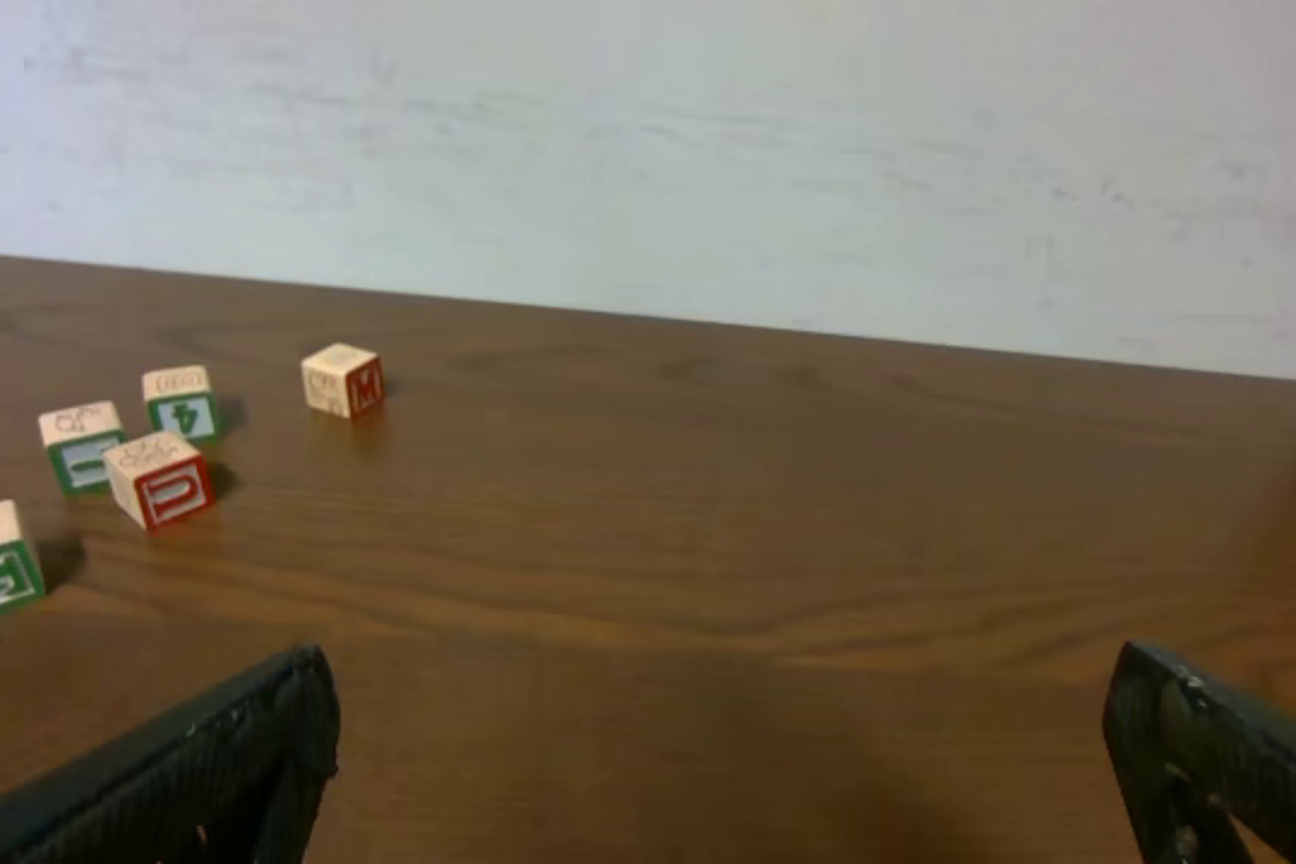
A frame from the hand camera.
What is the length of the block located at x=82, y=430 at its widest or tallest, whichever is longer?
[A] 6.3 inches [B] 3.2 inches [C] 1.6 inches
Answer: C
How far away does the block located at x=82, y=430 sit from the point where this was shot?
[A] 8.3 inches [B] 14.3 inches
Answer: B
